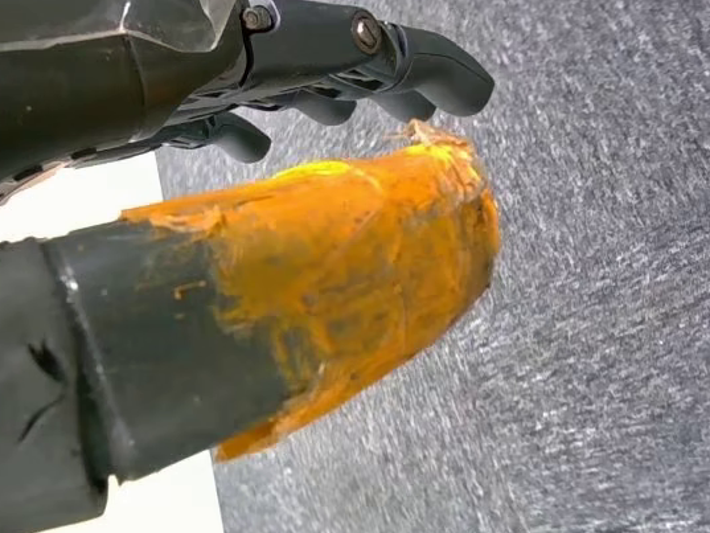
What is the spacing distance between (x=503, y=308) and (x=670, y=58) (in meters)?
0.29

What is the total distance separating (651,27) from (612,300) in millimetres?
247

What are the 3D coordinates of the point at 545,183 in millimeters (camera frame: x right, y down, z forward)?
(196, -86, 598)

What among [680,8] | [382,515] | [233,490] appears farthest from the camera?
[233,490]

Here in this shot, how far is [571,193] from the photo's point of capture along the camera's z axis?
57.5cm

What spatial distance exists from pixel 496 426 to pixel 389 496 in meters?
0.23

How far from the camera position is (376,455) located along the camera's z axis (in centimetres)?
81.9

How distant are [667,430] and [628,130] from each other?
275 mm

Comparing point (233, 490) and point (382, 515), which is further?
point (233, 490)

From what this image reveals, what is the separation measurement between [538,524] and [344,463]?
1.100 ft

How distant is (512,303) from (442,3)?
362mm

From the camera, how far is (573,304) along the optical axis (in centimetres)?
58.2

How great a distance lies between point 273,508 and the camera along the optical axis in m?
1.04

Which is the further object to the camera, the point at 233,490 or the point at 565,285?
the point at 233,490

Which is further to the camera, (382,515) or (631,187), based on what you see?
(382,515)

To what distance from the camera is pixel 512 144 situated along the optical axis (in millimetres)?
624

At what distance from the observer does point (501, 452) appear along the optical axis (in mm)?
656

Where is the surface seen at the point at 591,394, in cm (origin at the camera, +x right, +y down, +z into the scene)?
(23.5, 12.8, 57.1)

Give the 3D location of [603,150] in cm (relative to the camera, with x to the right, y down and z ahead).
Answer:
(23.5, -11.0, 55.0)

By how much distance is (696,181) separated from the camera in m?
0.49

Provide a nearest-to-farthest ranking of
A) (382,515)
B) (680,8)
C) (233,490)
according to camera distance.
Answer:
1. (680,8)
2. (382,515)
3. (233,490)

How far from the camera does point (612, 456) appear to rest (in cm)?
55.9

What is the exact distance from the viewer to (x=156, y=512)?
1.13 metres
